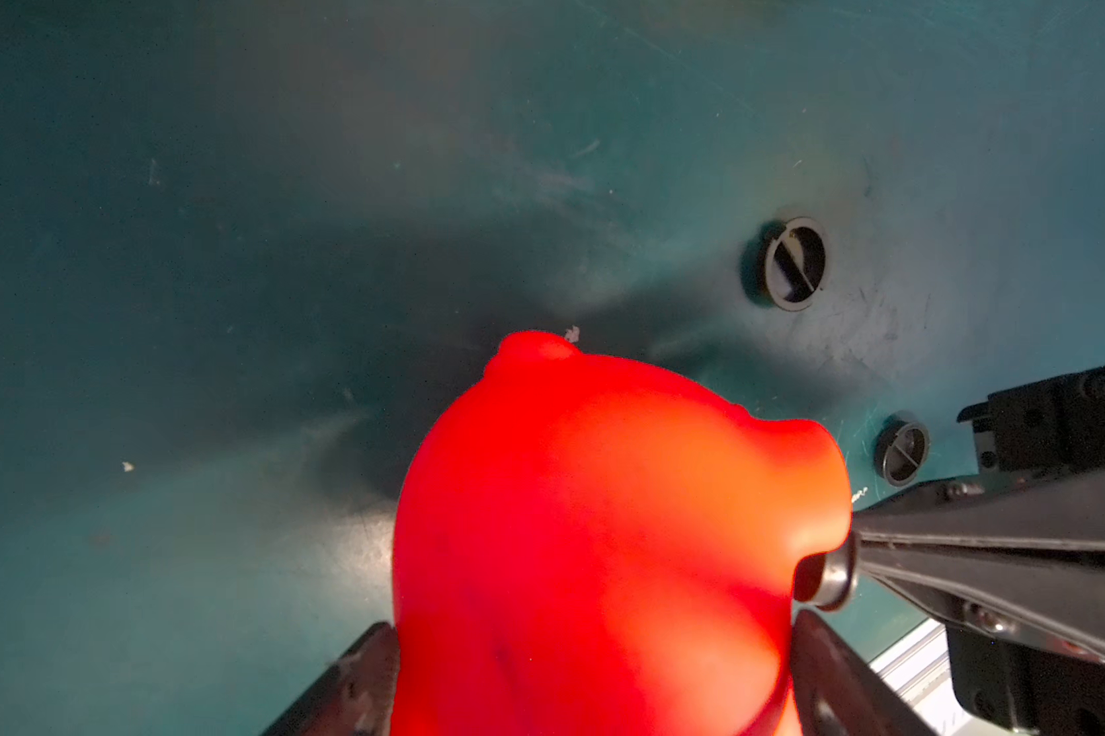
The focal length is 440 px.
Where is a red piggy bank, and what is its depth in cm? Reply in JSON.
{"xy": [612, 516], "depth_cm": 8.7}
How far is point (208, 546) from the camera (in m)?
0.132
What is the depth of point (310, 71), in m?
0.116
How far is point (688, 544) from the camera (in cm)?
8.7
